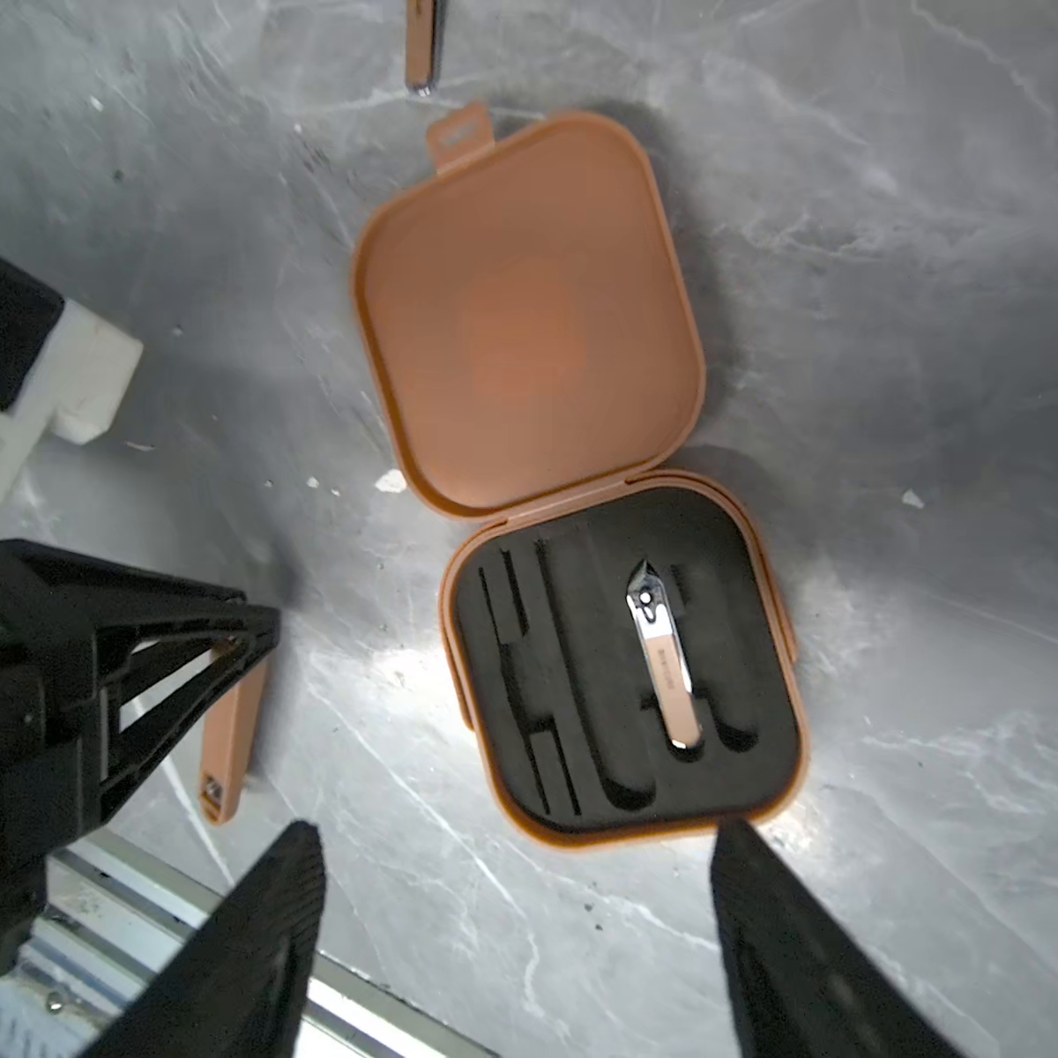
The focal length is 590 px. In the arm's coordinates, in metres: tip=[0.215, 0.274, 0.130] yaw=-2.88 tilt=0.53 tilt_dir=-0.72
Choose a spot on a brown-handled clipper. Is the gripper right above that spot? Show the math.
Brown-handled clipper: pixel (231, 723)
Spot straight below the gripper: (593, 675)
Error right in the picture ≈ -0.144 m
Error up in the picture ≈ -0.030 m
Picture right, in the arm's axes = (cos(yaw), sin(yaw)) = (cos(-2.88), sin(-2.88)) = (-0.966, -0.259)
Picture up, in the arm's axes = (-sin(yaw), cos(yaw)) = (0.259, -0.966)
Move = error right · picture right + error up · picture up = -0.144 · (-0.966, -0.259) + (-0.030) · (0.259, -0.966) = (0.131, 0.066) m
Goal = tip + move = (0.215, 0.274) + (0.131, 0.066) = (0.346, 0.340) m
Distance to move = √(0.131² + 0.066²) = 0.147 m
Lined up (within 0.02 m)? 0.147 ≥ 0.02, so no
